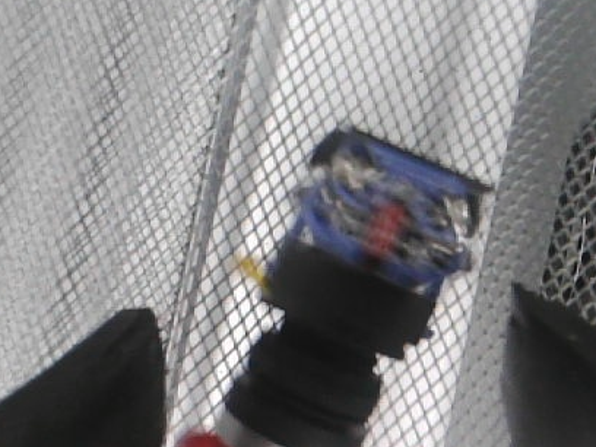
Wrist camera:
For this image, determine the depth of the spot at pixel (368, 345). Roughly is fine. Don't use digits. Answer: fourteen centimetres
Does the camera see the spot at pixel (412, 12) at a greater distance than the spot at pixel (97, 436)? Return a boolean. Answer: true
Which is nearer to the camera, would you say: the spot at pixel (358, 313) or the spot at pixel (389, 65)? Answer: the spot at pixel (358, 313)
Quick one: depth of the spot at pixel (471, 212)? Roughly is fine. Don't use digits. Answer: sixteen centimetres
